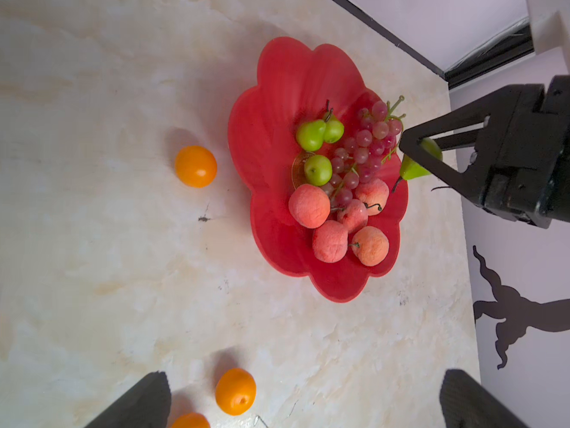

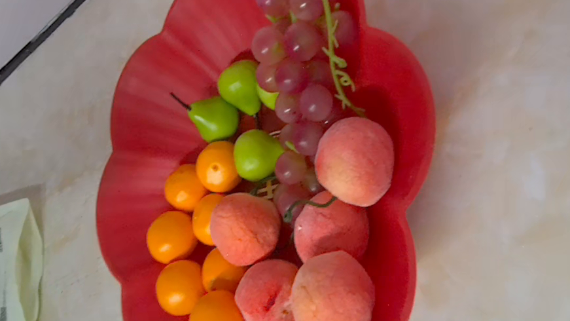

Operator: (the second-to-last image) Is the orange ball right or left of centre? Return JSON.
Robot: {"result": "left"}
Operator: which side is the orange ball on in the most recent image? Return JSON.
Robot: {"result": "left"}
